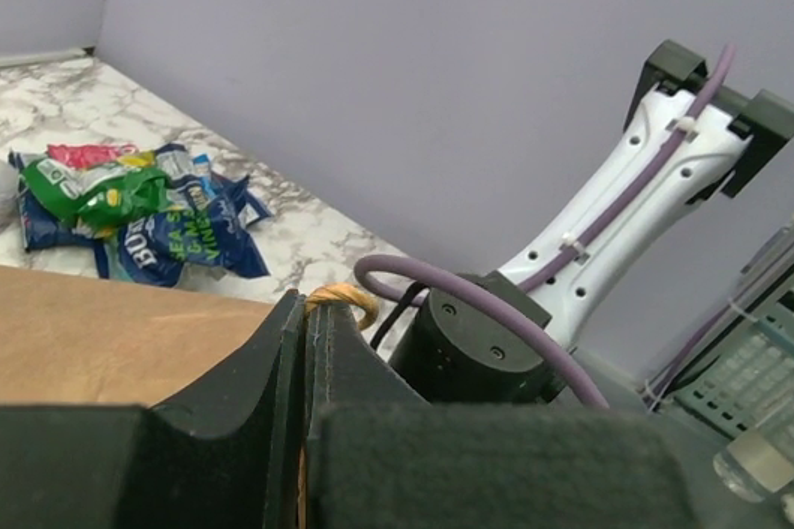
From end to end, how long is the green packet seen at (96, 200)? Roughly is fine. 12 centimeters
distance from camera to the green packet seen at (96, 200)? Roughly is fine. 56 centimeters
